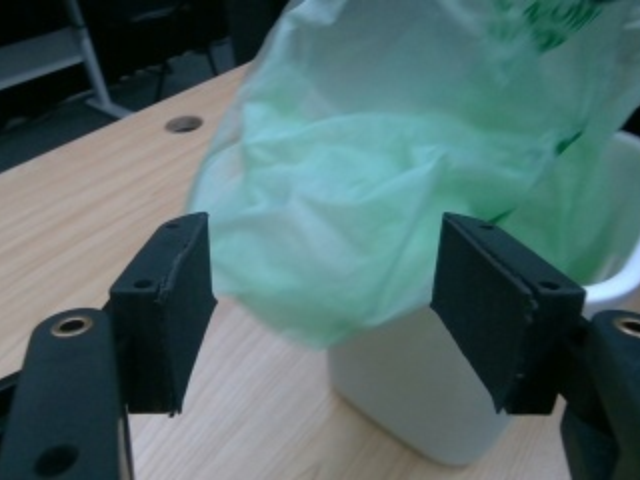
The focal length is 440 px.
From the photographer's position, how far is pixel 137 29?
6.742 feet

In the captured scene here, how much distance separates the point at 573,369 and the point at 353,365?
177 millimetres

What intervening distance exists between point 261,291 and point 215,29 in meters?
2.493

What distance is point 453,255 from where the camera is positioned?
0.100 m

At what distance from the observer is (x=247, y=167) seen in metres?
0.146

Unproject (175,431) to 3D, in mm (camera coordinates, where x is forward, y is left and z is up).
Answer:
(254, 87, -115)

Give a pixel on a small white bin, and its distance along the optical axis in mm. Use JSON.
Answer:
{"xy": [407, 391], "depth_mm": 218}

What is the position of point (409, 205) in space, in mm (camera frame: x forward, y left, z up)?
(140, -28, 11)

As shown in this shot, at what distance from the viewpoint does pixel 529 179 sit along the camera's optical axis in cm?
16.1

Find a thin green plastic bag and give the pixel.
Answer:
[387,181]

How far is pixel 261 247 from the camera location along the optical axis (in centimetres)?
12.6

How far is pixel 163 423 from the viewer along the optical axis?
0.845ft

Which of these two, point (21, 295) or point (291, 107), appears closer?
point (291, 107)

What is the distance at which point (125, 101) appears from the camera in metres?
2.078

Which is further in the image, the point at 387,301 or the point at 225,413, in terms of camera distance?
the point at 225,413

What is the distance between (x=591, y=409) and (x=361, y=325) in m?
0.067

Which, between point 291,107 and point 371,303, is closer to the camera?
point 371,303

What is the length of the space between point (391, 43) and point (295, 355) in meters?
0.206

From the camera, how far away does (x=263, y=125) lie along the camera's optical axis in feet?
0.513
